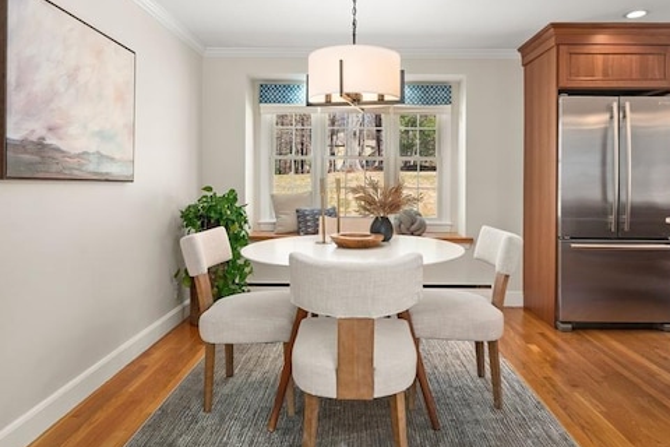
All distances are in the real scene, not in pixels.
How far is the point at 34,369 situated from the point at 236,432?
94cm

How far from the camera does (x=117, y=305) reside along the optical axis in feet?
10.2

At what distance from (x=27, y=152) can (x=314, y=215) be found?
2.92 m

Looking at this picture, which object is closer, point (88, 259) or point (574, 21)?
point (88, 259)

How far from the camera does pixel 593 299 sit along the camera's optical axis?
392 centimetres

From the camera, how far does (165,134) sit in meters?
3.81

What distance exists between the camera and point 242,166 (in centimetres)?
477

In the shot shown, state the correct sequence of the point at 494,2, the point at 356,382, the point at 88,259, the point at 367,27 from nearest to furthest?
the point at 356,382 → the point at 88,259 → the point at 494,2 → the point at 367,27

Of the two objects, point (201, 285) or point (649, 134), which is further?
point (649, 134)

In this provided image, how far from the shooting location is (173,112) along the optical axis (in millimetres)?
3978

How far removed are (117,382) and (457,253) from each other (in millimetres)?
2022

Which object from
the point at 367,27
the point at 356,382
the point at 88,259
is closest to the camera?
the point at 356,382

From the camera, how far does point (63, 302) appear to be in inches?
99.2

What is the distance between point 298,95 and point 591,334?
337cm

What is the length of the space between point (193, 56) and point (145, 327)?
92.7 inches

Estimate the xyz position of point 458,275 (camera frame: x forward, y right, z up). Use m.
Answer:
(4.80, 1.17, -0.49)

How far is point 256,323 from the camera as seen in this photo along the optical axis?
7.76 feet

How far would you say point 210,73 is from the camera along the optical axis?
4722 mm

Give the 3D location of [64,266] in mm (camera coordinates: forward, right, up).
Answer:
(2516, -1316, -205)

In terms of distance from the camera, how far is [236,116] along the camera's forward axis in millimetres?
4749

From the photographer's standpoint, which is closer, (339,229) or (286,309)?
(286,309)

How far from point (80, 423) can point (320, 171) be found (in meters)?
3.29

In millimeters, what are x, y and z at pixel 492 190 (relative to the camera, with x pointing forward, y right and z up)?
(4682, 1463, 308)
